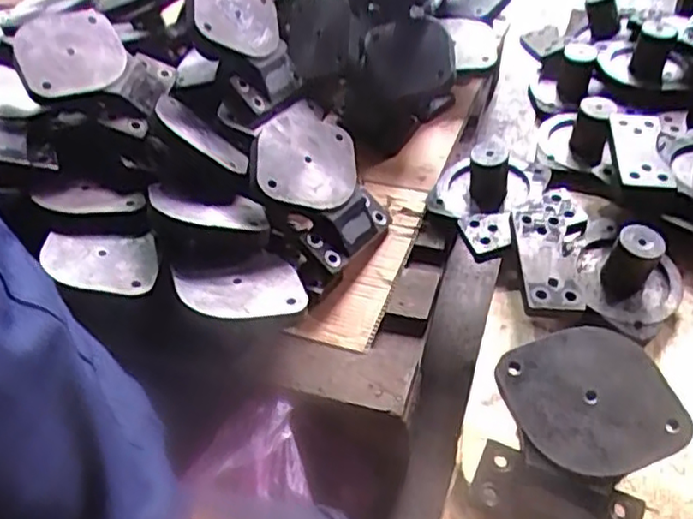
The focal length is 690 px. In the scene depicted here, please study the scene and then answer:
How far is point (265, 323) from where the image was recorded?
723 mm

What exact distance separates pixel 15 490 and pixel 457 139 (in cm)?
72.2

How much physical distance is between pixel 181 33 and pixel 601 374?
787 millimetres

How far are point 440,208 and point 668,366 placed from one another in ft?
0.987

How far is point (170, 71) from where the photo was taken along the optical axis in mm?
916

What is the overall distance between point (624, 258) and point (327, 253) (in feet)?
1.035

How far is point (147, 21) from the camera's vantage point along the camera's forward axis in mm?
1109

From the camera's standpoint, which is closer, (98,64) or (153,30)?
(98,64)

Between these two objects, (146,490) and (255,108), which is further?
(255,108)

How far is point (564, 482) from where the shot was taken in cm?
57.9

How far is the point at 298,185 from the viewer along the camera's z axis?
0.767 m

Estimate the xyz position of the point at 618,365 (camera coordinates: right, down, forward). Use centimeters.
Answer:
(23.0, 9.0, 58.4)

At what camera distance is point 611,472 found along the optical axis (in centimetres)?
55.9

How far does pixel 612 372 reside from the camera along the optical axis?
585mm

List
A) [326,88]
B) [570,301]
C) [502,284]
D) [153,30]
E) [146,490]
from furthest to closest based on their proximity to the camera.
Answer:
[153,30], [326,88], [502,284], [570,301], [146,490]

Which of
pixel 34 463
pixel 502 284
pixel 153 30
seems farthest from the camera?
pixel 153 30

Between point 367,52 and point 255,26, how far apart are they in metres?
0.153

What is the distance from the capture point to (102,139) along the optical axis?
87.4cm

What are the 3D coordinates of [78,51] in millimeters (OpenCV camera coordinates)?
(-332, -257, 854)

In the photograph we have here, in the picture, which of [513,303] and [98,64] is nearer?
[513,303]

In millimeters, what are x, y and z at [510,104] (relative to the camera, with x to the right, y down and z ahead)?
(227, -216, 959)

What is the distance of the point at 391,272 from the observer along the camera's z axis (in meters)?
0.812

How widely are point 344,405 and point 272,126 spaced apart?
32.7cm
